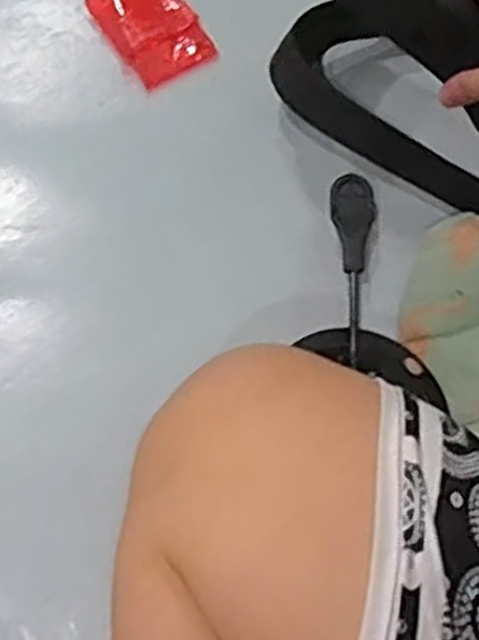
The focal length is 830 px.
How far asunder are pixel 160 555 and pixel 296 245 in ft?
0.98

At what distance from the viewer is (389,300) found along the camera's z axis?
0.62 metres

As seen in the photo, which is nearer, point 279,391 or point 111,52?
point 279,391

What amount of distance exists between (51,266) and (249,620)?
14.98 inches

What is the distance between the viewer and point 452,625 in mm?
362

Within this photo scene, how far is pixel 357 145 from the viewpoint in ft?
2.04

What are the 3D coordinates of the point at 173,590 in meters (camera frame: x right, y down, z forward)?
(-0.030, 0.121, 0.395)

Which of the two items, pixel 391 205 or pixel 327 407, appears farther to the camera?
pixel 391 205

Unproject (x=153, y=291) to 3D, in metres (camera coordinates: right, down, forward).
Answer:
(-0.069, -0.023, 0.666)

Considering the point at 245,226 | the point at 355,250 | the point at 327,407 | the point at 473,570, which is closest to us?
the point at 473,570

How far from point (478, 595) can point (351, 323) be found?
25.6 centimetres

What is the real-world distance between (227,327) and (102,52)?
0.825ft

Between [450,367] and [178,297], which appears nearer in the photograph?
[450,367]

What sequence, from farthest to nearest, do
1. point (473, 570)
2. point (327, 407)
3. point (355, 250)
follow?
point (355, 250), point (327, 407), point (473, 570)

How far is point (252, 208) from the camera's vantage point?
65.0cm

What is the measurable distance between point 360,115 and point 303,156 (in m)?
0.06

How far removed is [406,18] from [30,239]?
35.1 cm

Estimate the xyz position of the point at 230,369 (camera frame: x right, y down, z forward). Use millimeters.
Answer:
(-5, 25, 444)

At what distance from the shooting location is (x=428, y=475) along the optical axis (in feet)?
1.29

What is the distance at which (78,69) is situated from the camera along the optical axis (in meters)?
0.68

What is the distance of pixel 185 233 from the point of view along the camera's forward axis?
66.6 cm

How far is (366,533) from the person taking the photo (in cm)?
37.6

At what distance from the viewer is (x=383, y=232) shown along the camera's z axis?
2.099 ft
